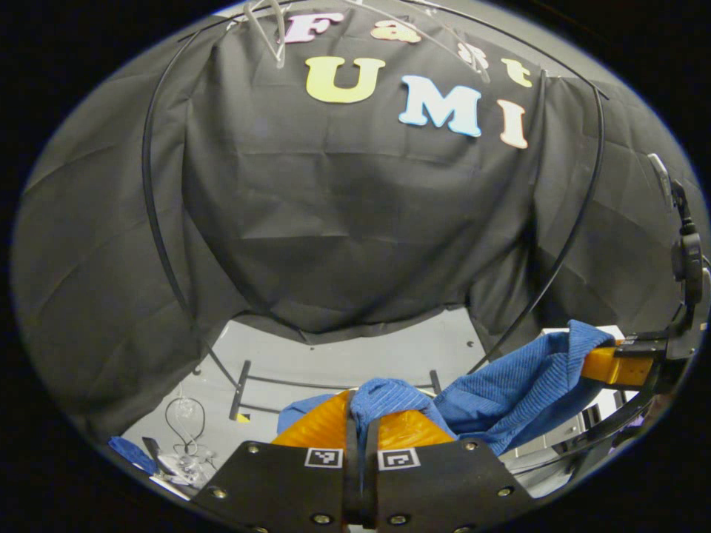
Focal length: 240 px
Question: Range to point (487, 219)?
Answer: 39.7 inches

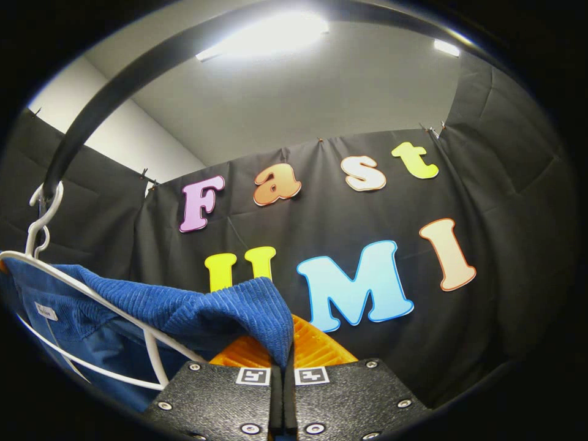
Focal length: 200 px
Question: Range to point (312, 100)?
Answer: 72.0 inches

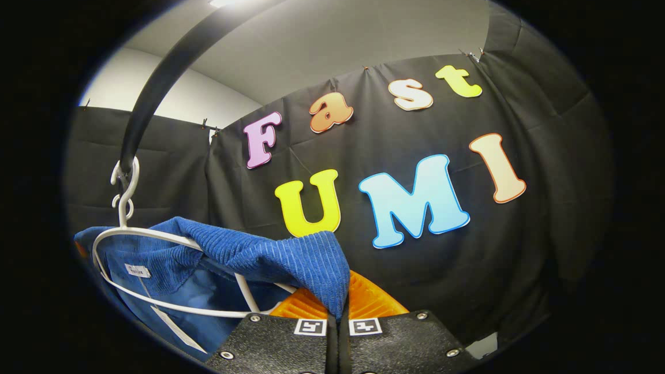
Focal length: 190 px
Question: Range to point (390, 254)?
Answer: 23.4 inches

